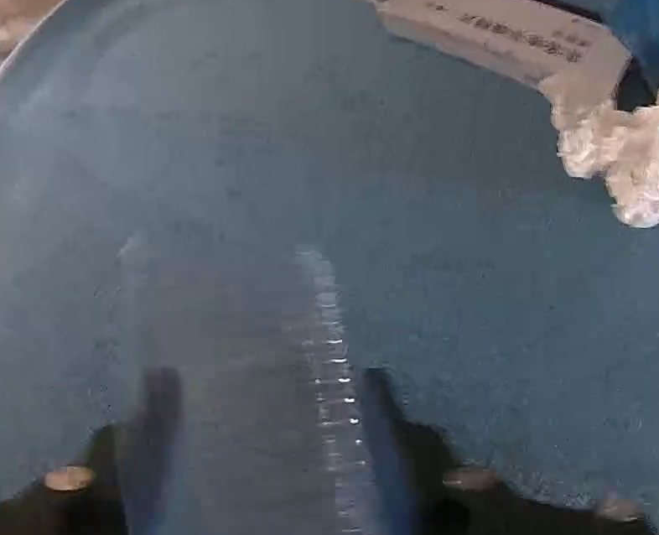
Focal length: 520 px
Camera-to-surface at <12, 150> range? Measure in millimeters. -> 230
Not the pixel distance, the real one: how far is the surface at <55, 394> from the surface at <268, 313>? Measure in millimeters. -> 78
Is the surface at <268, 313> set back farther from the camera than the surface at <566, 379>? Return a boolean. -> True
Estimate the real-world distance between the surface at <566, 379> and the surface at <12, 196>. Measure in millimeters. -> 237
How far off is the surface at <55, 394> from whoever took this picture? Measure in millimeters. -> 151
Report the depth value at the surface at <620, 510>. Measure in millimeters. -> 71
